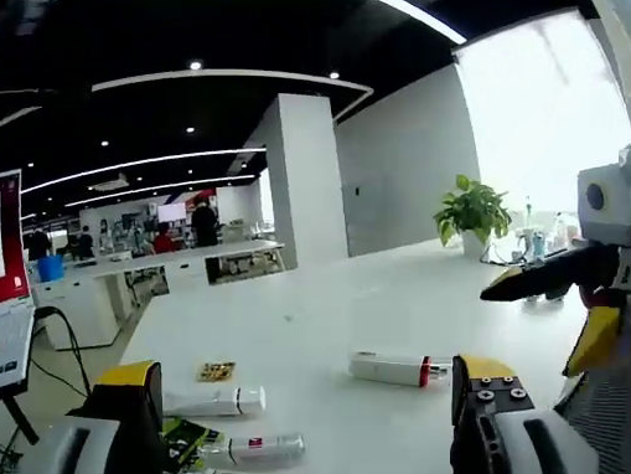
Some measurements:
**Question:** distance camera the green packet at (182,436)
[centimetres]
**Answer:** About 23.3 cm from the camera.

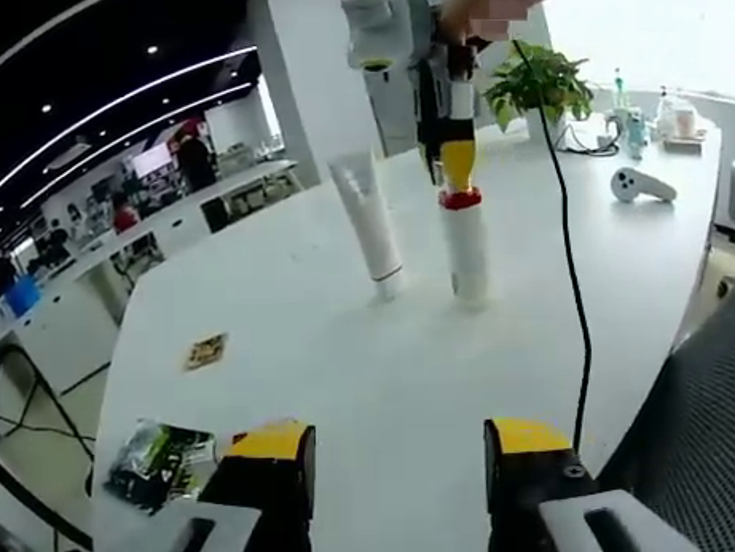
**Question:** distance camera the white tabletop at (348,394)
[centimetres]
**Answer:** About 30.9 cm from the camera.

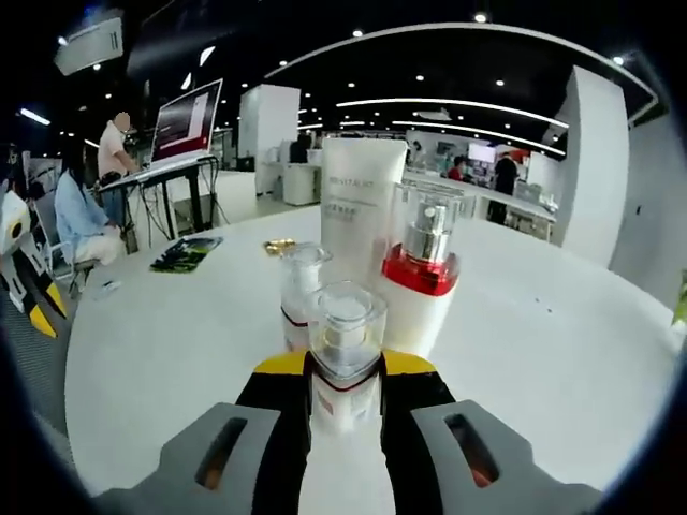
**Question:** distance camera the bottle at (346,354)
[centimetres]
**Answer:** About 9.0 cm from the camera.

